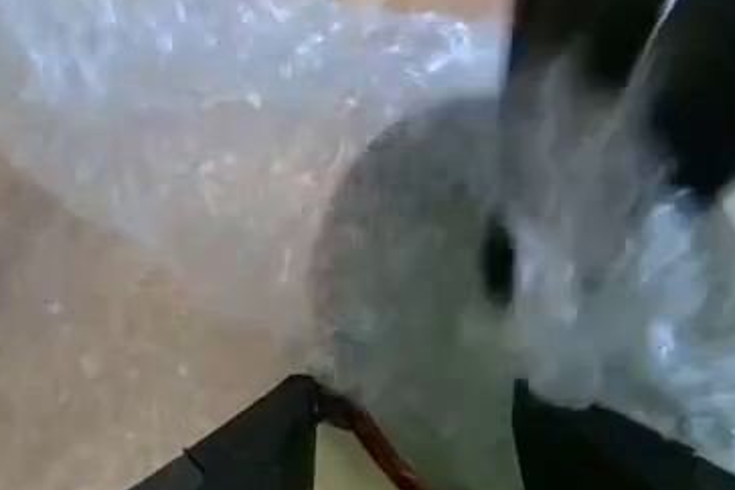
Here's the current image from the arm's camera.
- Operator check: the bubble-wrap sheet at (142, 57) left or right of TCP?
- Left.
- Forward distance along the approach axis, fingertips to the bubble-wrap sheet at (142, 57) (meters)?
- 0.159 m.
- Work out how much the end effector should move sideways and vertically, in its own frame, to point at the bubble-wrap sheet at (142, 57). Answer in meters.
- Left: 0.083 m, up: 0.056 m.
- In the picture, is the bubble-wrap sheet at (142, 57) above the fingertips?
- Yes.
